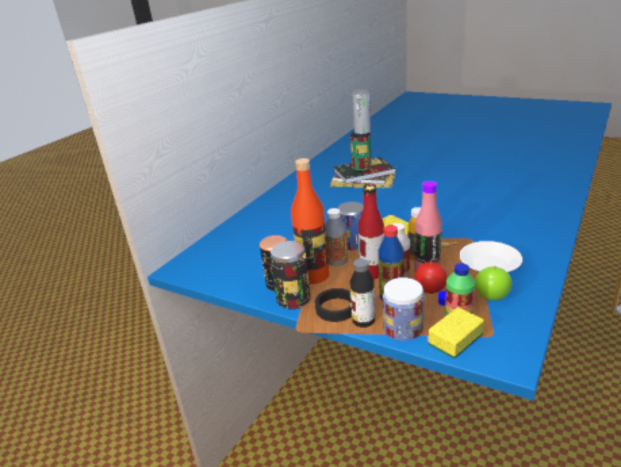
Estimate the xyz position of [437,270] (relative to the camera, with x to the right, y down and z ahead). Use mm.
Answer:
(283, 82, 1158)

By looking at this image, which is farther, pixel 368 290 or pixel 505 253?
pixel 505 253

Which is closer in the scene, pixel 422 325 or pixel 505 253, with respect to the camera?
pixel 422 325

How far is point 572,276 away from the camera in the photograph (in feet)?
8.45

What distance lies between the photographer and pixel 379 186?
1.72m

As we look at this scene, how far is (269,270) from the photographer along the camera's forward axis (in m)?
1.22

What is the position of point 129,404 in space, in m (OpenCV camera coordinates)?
(-0.726, 0.684, 2.106)

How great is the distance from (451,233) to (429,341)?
464 mm

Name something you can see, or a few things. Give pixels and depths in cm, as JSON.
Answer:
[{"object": "sponge", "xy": [456, 332], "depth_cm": 100.9}, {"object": "bottle", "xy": [428, 228], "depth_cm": 118.0}, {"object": "jar", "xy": [403, 309], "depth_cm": 101.4}]

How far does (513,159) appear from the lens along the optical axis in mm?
1829

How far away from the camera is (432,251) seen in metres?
1.21

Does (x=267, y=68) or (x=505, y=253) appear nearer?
(x=505, y=253)

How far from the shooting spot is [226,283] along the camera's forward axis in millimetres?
1304

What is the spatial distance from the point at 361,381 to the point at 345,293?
3.361 ft

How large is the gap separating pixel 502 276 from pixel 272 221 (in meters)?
0.71

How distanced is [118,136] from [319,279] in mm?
571

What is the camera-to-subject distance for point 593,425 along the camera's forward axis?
180.3cm

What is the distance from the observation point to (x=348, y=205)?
4.516 feet
